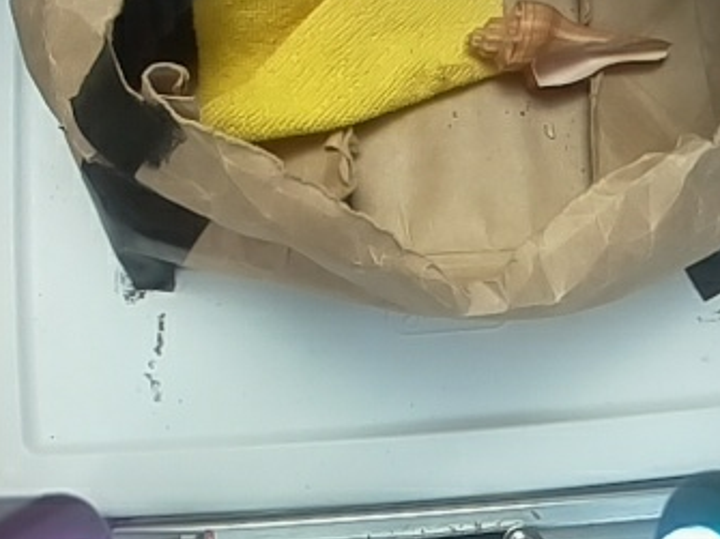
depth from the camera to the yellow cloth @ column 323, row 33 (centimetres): 29.1
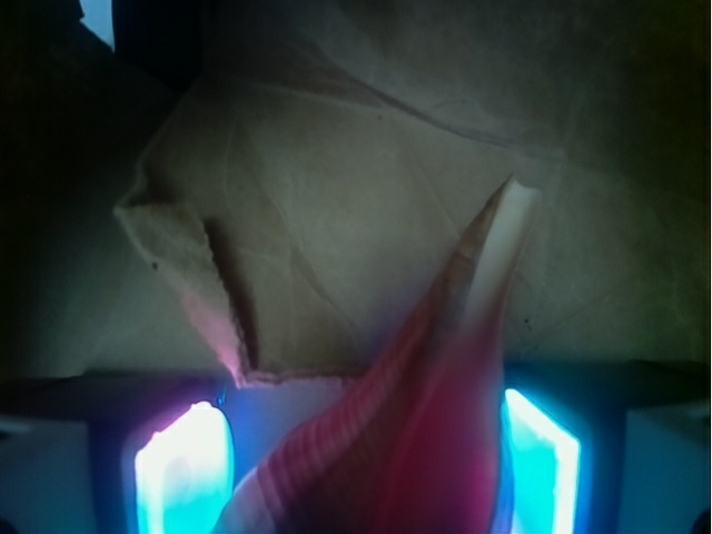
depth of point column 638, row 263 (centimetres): 6.9
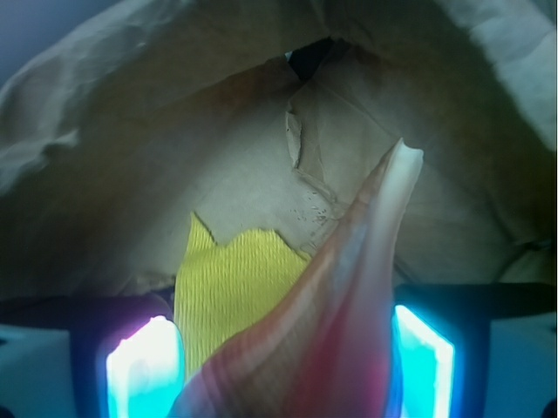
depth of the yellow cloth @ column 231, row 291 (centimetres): 14.7
